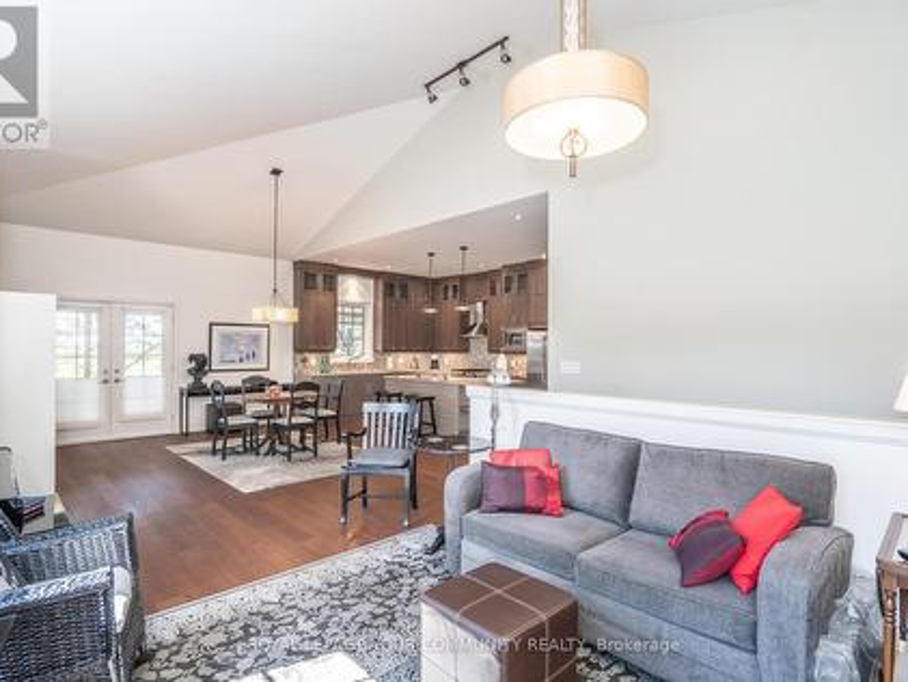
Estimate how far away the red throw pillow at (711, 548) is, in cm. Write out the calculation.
Edges: (679, 572), (744, 540)
Physical span: about 29.1 cm
Span in pixels = sqrt((744 - 679)^2 + (572 - 540)^2) = 72 px
Focal length: about 500 px
Depth = focal length * physical span / span in pixels = 500 * 29.1 / 72 = 202.1 cm
